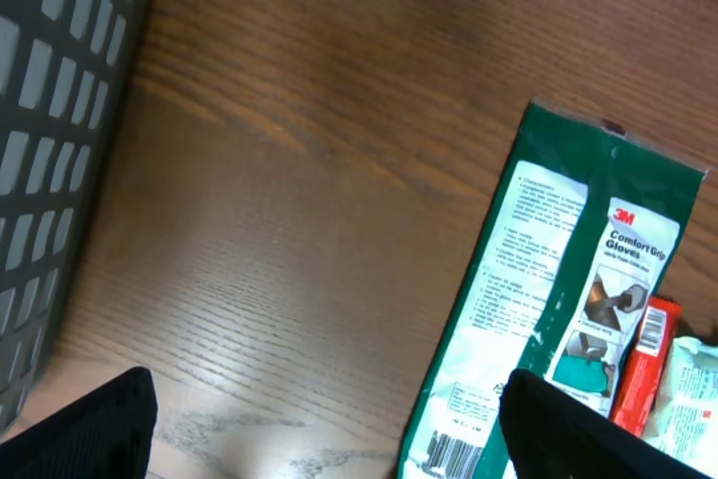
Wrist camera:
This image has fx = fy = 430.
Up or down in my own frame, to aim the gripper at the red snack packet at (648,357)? down
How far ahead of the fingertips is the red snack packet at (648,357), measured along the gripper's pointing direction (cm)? 16.5
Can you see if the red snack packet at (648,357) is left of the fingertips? no
